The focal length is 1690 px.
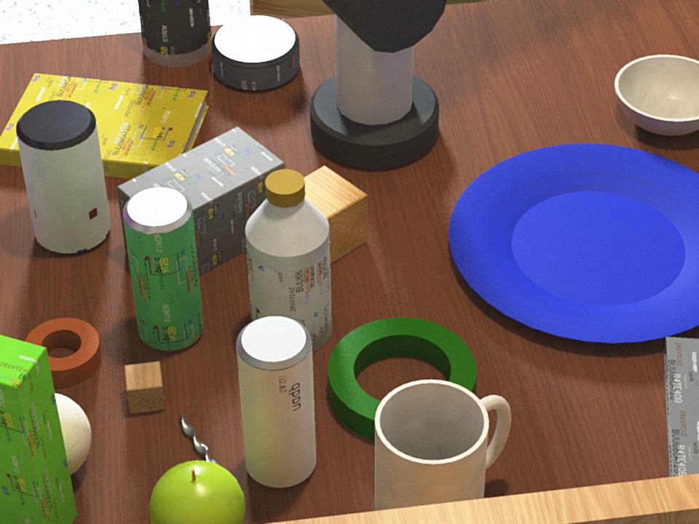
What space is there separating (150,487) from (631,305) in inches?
16.70

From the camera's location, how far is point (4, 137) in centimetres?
154.6

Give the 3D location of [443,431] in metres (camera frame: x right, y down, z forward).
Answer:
(0.068, 0.123, 1.220)

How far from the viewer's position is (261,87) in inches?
63.69

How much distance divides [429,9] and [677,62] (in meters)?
0.285

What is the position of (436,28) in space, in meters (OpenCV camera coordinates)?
(0.088, -0.236, 1.702)

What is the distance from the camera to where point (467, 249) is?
1.434m

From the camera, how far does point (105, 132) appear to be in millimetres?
1550

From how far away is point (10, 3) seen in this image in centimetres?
286.7

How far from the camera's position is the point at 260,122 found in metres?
1.589

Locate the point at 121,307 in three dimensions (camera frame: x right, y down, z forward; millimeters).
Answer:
(-189, 38, 1405)

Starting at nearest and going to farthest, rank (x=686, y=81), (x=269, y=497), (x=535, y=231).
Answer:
(x=269, y=497)
(x=535, y=231)
(x=686, y=81)

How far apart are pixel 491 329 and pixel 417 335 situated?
2.86 inches

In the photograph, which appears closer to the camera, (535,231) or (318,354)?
(318,354)

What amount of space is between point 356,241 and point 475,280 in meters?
0.114

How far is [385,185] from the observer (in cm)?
151.8

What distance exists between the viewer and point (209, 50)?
1.671 meters

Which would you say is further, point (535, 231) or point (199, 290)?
point (535, 231)

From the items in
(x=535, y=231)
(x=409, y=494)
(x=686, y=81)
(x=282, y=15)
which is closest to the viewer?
(x=409, y=494)

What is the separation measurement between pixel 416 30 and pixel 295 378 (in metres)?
0.405

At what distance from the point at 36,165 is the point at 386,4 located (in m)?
0.321

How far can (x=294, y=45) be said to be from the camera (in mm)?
1623
